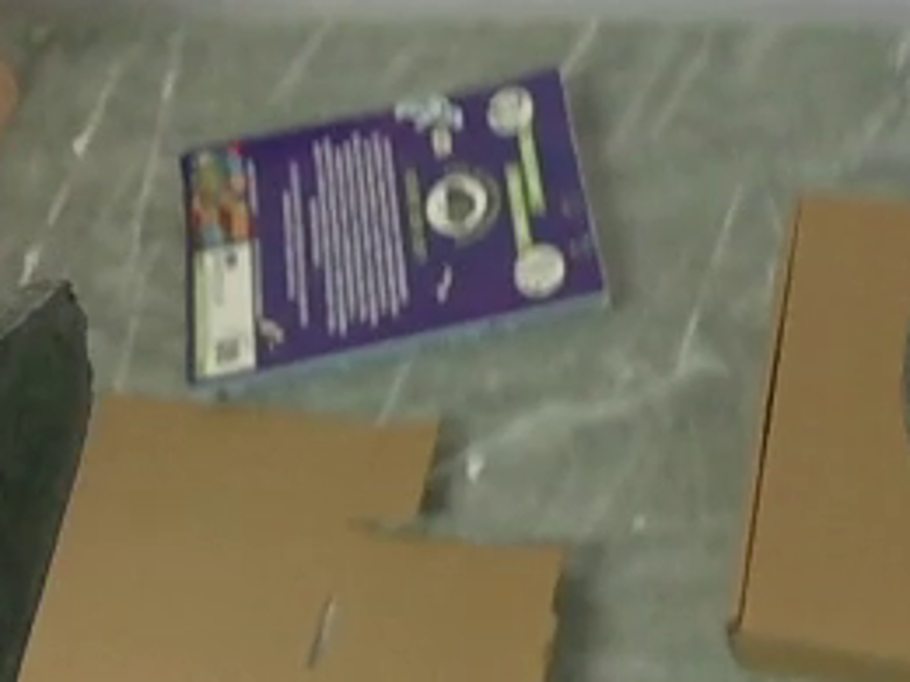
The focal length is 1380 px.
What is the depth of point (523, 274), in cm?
62.7
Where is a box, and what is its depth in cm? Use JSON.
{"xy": [246, 641], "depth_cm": 57.2}
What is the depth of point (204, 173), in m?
0.690
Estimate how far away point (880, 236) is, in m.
0.554
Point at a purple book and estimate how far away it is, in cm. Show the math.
Location: (432, 215)
Endpoints: (192, 271), (581, 185)
Span in the image = √((581 − 192)² + (271 − 185)²) = 398 px
Real span ≈ 19.2 cm
Depth = focal length × real span ÷ span in the image = 1380 × 19.2 ÷ 398 = 66.6 cm
